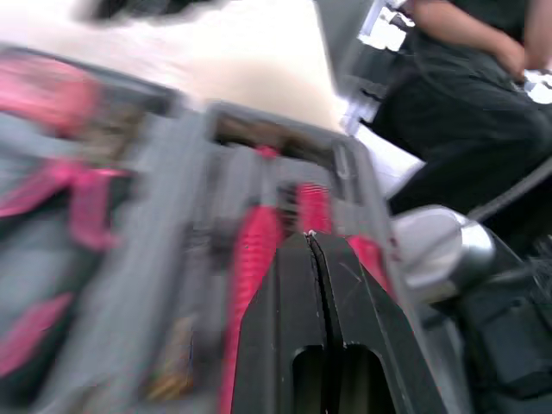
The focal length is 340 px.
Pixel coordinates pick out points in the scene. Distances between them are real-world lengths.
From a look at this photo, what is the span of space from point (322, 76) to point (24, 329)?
33.1 cm

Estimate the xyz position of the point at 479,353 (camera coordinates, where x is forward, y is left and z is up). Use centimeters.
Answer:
(25.4, -14.9, -10.9)

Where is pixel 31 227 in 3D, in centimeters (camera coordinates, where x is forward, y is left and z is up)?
(12.7, 9.4, -0.7)

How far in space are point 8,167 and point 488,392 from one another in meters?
0.32

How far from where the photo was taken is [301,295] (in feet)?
0.21

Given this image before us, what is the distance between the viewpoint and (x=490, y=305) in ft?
0.89

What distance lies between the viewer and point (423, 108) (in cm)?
86.8

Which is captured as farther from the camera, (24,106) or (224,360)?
(24,106)

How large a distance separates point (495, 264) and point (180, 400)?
1.031 feet

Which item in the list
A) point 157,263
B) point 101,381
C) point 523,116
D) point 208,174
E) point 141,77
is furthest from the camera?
point 523,116

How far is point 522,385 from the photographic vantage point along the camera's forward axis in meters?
0.22

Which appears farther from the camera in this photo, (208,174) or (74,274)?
(208,174)

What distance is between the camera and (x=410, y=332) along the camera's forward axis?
0.198 ft

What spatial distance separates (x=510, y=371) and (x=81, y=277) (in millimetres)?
263

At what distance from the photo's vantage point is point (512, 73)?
88.5 cm

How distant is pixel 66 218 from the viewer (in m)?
0.13

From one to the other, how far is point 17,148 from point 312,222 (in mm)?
141

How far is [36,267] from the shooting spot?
0.383ft

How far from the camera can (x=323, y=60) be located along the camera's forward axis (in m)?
0.39

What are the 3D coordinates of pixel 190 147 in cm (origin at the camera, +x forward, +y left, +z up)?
(18.2, 4.8, 3.2)

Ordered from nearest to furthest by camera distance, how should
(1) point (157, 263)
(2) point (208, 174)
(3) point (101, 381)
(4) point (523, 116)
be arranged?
1. (3) point (101, 381)
2. (1) point (157, 263)
3. (2) point (208, 174)
4. (4) point (523, 116)

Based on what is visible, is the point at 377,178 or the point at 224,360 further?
the point at 377,178

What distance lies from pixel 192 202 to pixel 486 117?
2.935 ft
